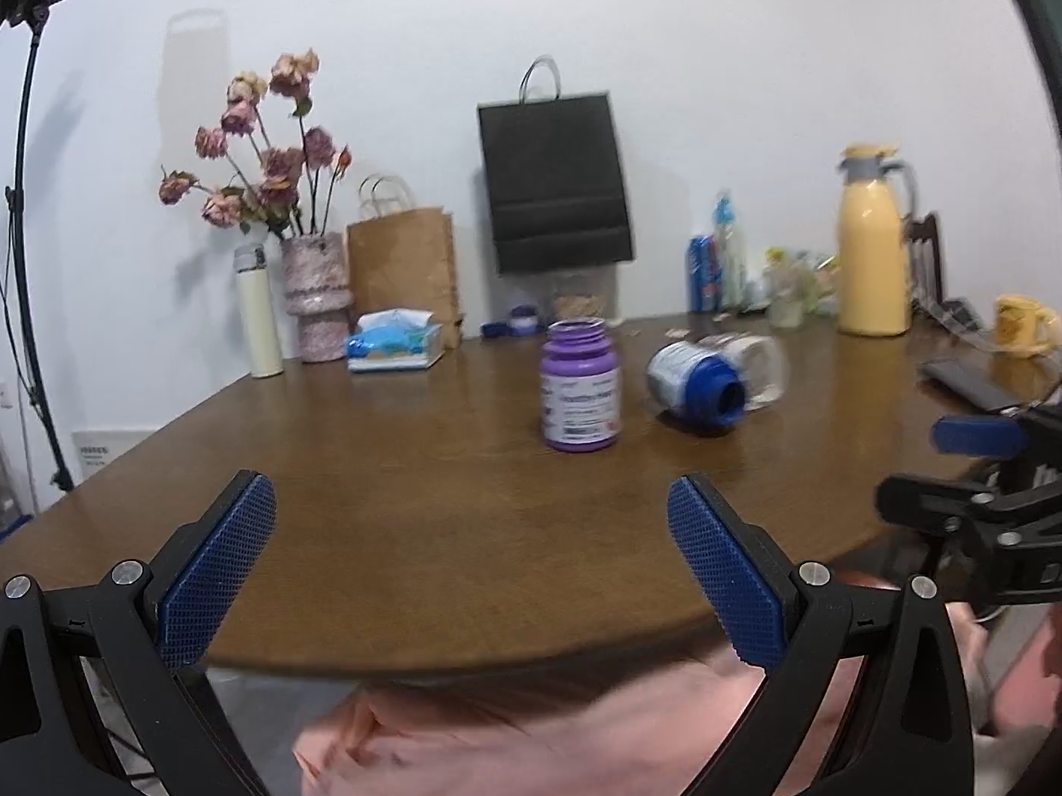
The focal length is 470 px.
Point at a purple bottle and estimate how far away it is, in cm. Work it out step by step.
Position in the image: (579, 371)
Endpoints: (542, 386), (619, 384)
Size in pixels = √((619 − 542)² + (386 − 384)²) = 77 px
Real size ≈ 6.2 cm
Distance = focal length × real size / size in pixels = 470 × 6.2 / 77 = 37.8 cm
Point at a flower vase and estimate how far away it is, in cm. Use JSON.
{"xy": [315, 269], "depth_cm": 81.1}
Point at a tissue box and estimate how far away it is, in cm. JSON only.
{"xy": [412, 347], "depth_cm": 70.0}
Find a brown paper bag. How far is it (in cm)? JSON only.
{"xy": [399, 255], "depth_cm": 86.1}
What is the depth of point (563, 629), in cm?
17.6
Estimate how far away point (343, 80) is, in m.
0.85
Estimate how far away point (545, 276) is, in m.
0.93
